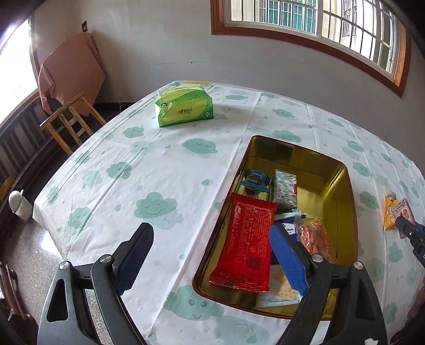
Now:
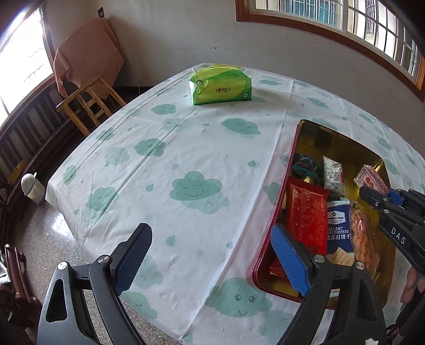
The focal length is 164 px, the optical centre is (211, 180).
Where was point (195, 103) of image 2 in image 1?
[161, 125]
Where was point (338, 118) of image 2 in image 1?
[303, 127]
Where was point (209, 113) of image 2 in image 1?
[172, 135]
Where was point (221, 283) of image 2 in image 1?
[176, 289]
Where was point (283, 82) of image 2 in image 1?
[250, 96]
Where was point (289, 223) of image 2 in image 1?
[228, 237]
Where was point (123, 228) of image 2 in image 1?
[97, 242]
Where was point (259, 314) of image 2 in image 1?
[212, 319]
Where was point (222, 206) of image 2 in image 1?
[177, 222]
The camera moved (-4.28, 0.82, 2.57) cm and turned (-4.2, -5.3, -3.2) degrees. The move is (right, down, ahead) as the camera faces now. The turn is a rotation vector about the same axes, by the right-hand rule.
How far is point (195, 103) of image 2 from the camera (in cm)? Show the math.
In image 1: (161, 125)
Lens distortion: too large to triangulate
Estimated depth ≈ 33.2 cm
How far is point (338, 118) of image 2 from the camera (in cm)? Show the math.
In image 1: (303, 127)
Lens distortion: too large to triangulate
Estimated depth ≈ 29.8 cm
